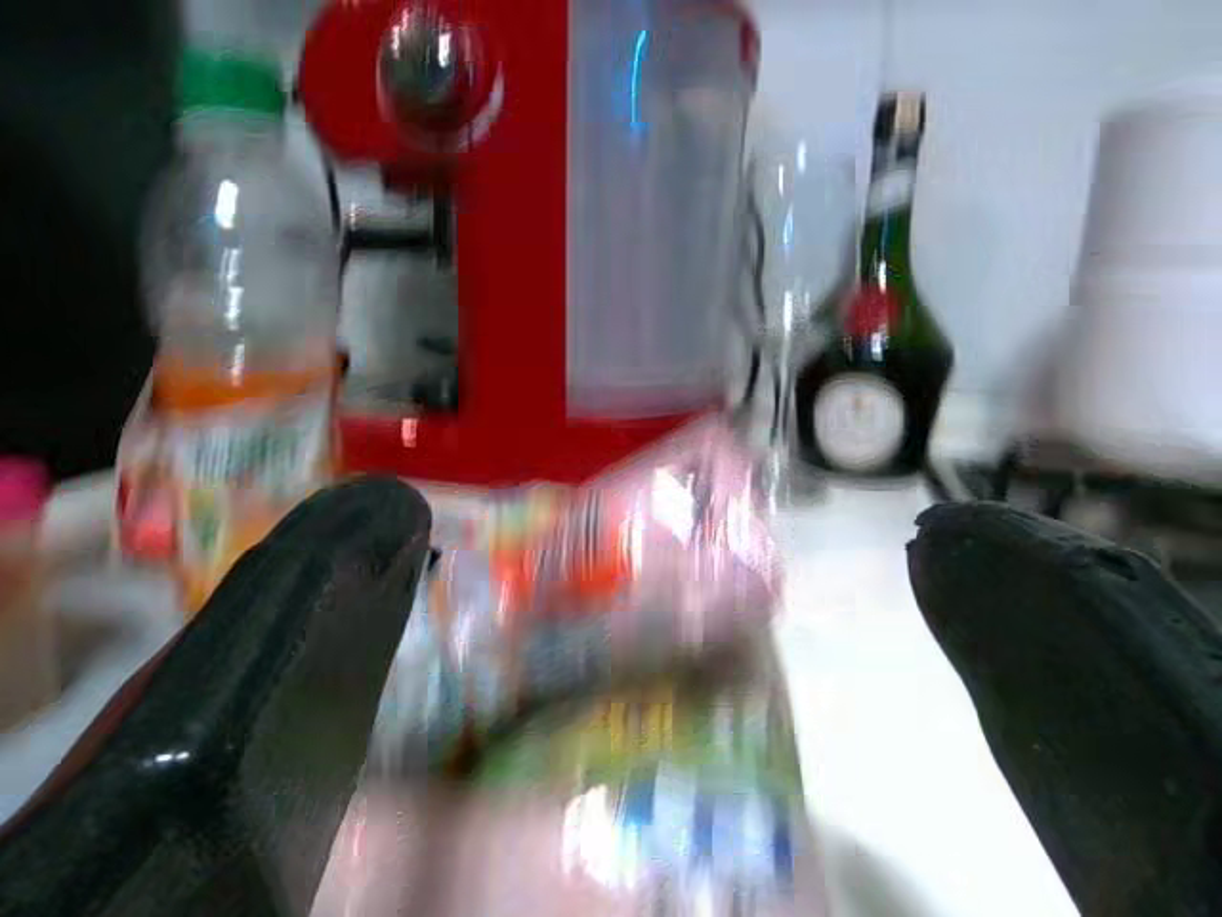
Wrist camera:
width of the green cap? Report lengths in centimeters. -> The green cap is approximately 1.6 centimetres in width.
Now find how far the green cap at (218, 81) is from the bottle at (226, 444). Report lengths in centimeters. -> The distance from the bottle at (226, 444) to the green cap at (218, 81) is 10.4 centimetres.
